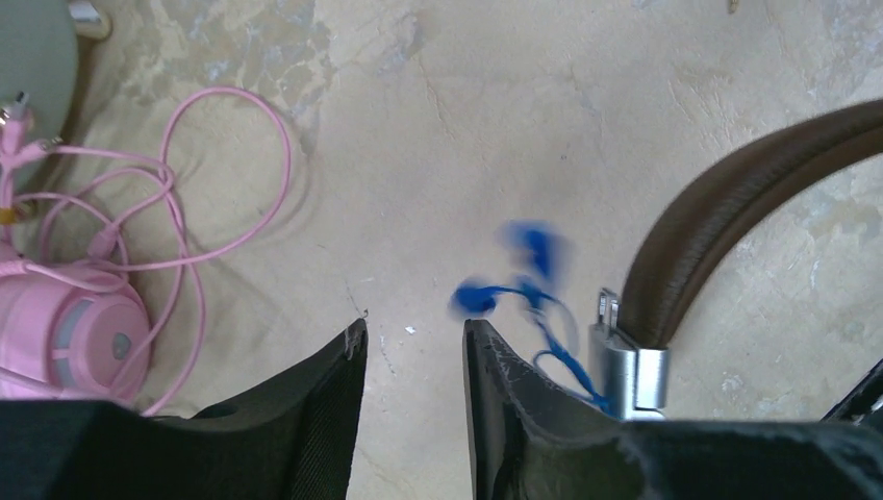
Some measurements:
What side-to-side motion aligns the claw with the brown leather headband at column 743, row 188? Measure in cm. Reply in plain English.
The lateral move that lines the hand up with the brown leather headband is 8.0 centimetres right.

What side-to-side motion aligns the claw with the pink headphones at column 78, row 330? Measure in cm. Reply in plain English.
The lateral move that lines the hand up with the pink headphones at column 78, row 330 is 21.1 centimetres left.

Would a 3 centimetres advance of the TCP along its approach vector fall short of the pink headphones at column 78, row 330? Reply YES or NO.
YES

